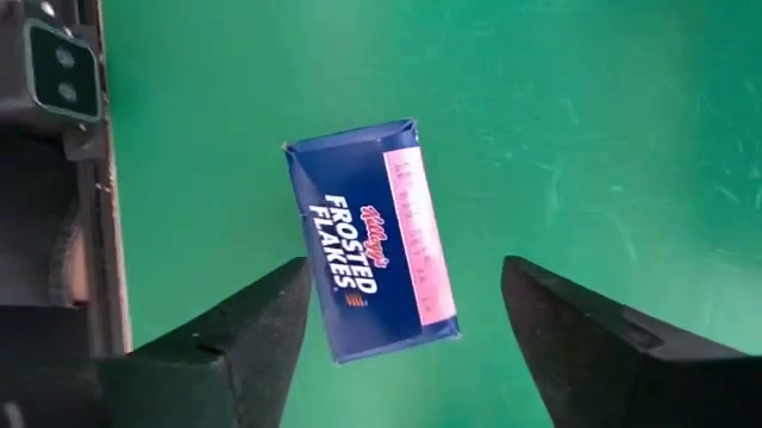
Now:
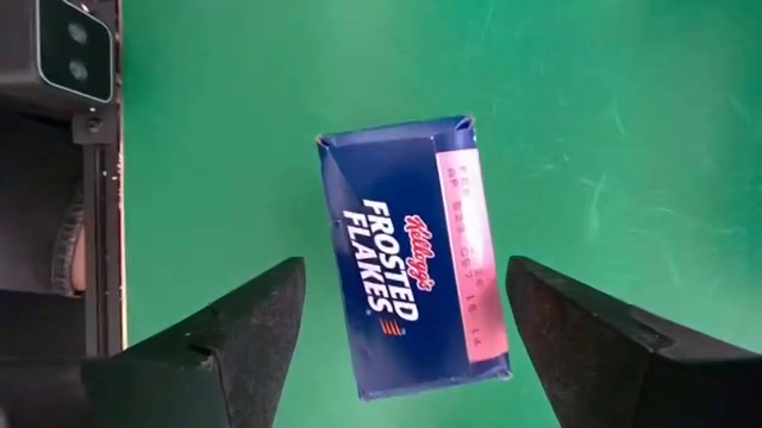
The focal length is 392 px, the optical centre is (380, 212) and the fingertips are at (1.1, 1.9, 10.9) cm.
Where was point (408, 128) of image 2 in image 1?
[360, 133]
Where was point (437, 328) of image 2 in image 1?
[393, 298]
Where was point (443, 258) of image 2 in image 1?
[394, 240]
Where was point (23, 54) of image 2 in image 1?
[16, 82]
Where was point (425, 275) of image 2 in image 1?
[381, 254]
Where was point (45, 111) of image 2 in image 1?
[38, 129]
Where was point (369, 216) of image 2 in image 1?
[331, 209]
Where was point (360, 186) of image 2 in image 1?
[322, 183]
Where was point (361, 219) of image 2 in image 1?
[324, 211]
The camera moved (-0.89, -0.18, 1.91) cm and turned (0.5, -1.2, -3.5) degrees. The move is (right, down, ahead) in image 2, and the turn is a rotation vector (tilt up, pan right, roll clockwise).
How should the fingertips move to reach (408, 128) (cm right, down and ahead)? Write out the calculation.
Match in image 1: (360, 133)
Lens distortion: small
With the camera's turn undone = (360, 133) rotated by (-0.5, 1.2, 3.5) degrees = (373, 136)
Shift in x = 373 - 408 = -35 px
Pixels from centre = 373 - 380 = -7 px
Depth = (focal length * move right - pixels from centre * move ahead) / shift = (392 * (-0.89) - (-7) * 1.91) / (-35) = (-348.88 - (-13.37)) / (-35) = -335.51 / (-35) = 9.6 cm
Right of the camera = (x - centre x) * depth / focal length = (408 - 380) * 9.6 / 392 = 0.7 cm
Down from the camera = (y - centre y) * depth / focal length = (128 - 212) * 9.6 / 392 = -2.1 cm
From the fingertips = (right, down, depth) - fingertips = (0.7, -2.1, 9.6) - (1.1, 1.9, 10.9) = (-0.4, -4.0, -1.3) cm
Between the fingers? no
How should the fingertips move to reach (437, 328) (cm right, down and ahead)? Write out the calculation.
Match in image 1: (393, 298)
Lens distortion: small
With the camera's turn undone = (393, 298) rotated by (-0.5, 1.2, 3.5) degrees = (396, 303)
Shift in x = 396 - 437 = -41 px
Pixels from centre = 396 - 380 = 16 px
Depth = (focal length * move right - pixels from centre * move ahead) / shift = (392 * (-0.89) - 16 * 1.91) / (-41) = (-348.88 - 30.56) / (-41) = -379.44 / (-41) = 9.3 cm
Right of the camera = (x - centre x) * depth / focal length = (437 - 380) * 9.3 / 392 = 1.4 cm
Down from the camera = (y - centre y) * depth / focal length = (328 - 212) * 9.3 / 392 = 2.8 cm
From the fingertips = (right, down, depth) - fingertips = (1.4, 2.8, 9.3) - (1.1, 1.9, 10.9) = (0.3, 0.9, -1.6) cm
Between the fingers? yes
